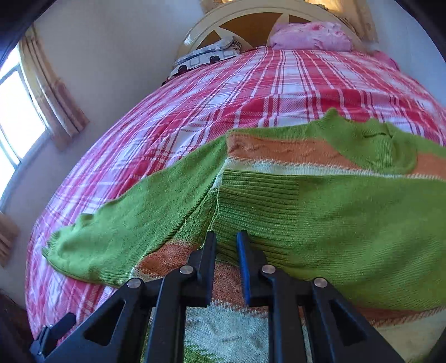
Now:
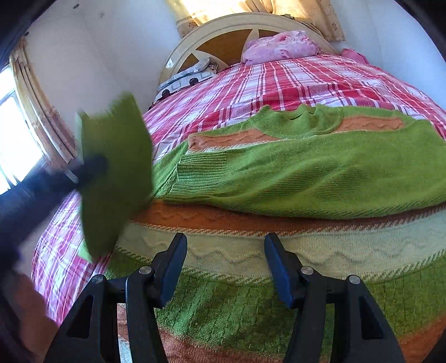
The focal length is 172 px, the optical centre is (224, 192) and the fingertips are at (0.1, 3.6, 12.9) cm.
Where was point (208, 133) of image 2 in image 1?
[256, 132]
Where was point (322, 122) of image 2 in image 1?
[404, 155]
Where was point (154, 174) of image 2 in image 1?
[173, 181]
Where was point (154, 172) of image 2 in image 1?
[173, 178]
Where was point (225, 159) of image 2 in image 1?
[296, 192]
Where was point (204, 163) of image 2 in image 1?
[264, 194]
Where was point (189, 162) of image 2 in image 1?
[240, 187]
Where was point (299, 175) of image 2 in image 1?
[399, 248]
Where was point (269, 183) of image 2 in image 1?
[365, 255]
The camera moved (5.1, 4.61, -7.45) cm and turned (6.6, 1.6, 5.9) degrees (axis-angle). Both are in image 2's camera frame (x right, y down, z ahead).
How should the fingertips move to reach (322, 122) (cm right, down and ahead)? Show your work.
Same point in image 1: (404, 155)
Lens distortion: too large to triangulate
Estimated depth ≈ 18.4 cm
Right of the camera ≈ 12.8 cm
Down from the camera ≈ -9.1 cm
From the fingertips = (right, down, depth) − fingertips = (12.8, -9.1, 18.4) − (0.1, 3.6, 12.9) = (12.7, -12.7, 5.5) cm
Between the fingers? no
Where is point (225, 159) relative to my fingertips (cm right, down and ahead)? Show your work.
Same point in image 1: (296, 192)
Lens distortion: small
Corrected for the turn = (296, 192) rotated by (-6.6, -1.6, -5.9) degrees = (291, 205)
Parallax in x = 291 − 225 = 66 px
Pixels from centre = 291 − 224 = 67 px
Depth = (focal length × move right − pixels from centre × move ahead) / parallax = (172 × 5.1 − 67 × (-7.45)) / 66 = (877.2 − (-499.15)) / 66 = 1376.35 / 66 = 20.9 cm
Right of the camera = (x − centre x) × depth / focal length = (225 − 224) × 20.9 / 172 = 0.1 cm
Down from the camera = (y − centre y) × depth / focal length = (159 − 192) × 20.9 / 172 = -4.0 cm
From the fingertips = (right, down, depth) − fingertips = (0.1, -4.0, 20.9) − (0.1, 3.6, 12.9) = (0.0, -7.6, 8.0) cm
Between the fingers? no
